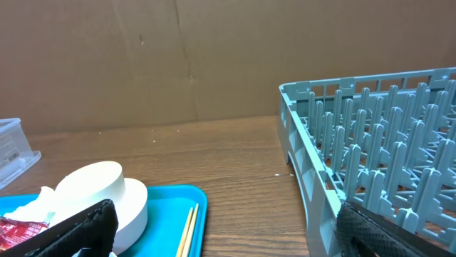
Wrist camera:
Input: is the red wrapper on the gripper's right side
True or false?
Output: False.
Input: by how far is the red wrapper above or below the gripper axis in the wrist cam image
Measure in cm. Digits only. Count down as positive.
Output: 18.9
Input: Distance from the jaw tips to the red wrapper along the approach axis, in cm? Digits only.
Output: 15.4
